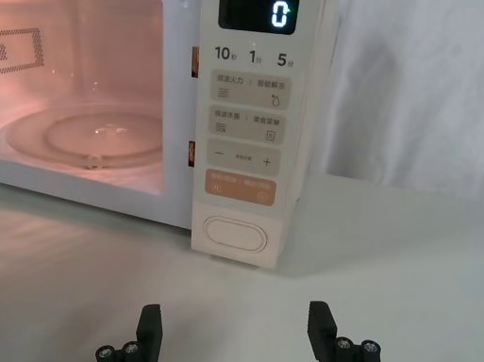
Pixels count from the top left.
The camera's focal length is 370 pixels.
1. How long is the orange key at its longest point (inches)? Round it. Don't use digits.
two inches
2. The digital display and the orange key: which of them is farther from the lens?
the orange key
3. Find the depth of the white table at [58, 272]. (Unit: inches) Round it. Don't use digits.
thirteen inches
